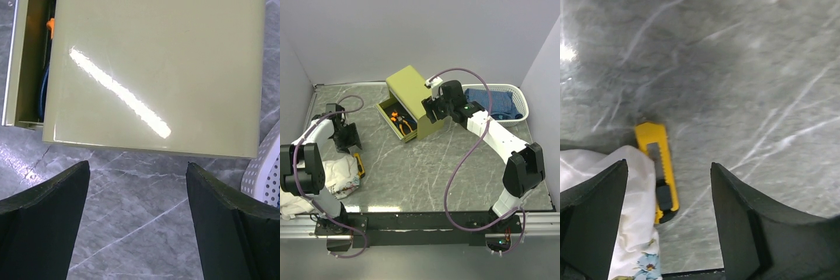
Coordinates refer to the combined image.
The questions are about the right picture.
| depth to the knife at (668, 200) | 221 mm |
